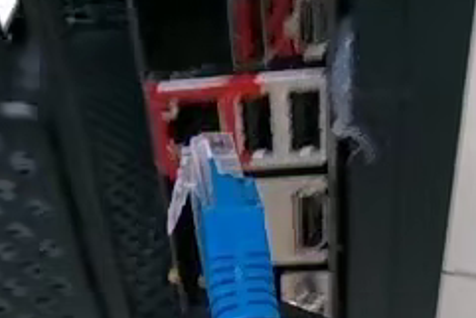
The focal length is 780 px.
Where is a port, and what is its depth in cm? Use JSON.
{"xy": [303, 101], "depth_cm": 14.1}
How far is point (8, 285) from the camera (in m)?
0.172
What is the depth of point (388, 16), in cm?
12.8
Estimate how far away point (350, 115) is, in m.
0.140
